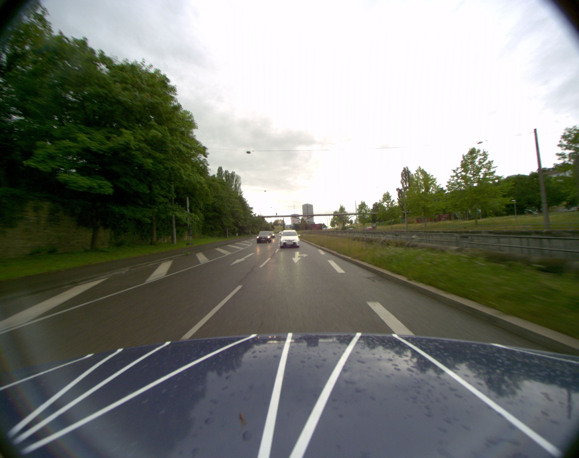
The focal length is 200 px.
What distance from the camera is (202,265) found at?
10614 millimetres

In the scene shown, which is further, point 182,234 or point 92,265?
point 182,234

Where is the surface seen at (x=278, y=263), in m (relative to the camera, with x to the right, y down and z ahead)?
(-0.64, 1.63, 10.35)

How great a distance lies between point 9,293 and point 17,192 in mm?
9428

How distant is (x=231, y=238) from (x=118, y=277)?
3313cm

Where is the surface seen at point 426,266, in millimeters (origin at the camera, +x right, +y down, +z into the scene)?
(4147, 1057, 6221)

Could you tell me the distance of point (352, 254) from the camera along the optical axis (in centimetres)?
1066

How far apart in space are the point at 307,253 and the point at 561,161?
31.6 metres

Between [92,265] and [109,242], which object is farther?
[109,242]

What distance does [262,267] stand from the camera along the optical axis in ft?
30.2

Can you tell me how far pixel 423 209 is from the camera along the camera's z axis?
47.4 meters

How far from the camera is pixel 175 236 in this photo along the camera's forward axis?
2274 cm

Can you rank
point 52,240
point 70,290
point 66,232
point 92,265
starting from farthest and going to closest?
point 66,232
point 52,240
point 92,265
point 70,290

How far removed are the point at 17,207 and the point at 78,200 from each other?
5439 millimetres

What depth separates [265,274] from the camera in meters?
7.95

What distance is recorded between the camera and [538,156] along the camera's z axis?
76.3ft

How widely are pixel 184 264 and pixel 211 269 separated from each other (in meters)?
2.72

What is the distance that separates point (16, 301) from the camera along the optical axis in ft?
16.8

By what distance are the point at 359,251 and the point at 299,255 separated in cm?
460

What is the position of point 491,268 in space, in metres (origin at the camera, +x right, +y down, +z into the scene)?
(5.04, 0.94, 5.11)

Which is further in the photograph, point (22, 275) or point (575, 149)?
point (575, 149)

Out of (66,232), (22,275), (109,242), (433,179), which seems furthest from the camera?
(433,179)

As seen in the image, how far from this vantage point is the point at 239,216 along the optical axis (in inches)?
1921
